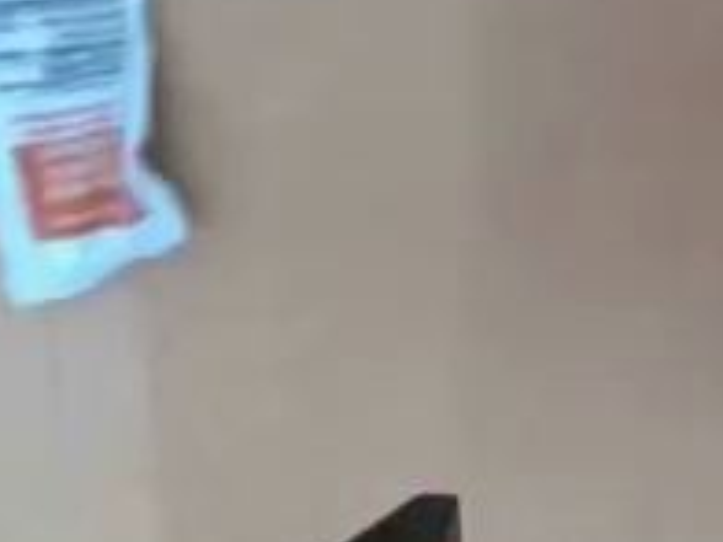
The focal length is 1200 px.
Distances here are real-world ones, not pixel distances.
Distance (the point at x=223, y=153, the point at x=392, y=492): 58 millimeters
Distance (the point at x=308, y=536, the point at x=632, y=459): 53 millimeters
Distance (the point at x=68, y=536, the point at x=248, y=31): 87 millimeters
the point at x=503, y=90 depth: 171 millimeters
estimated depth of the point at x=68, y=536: 202 millimeters
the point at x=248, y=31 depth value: 177 millimeters
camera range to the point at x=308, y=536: 194 millimeters
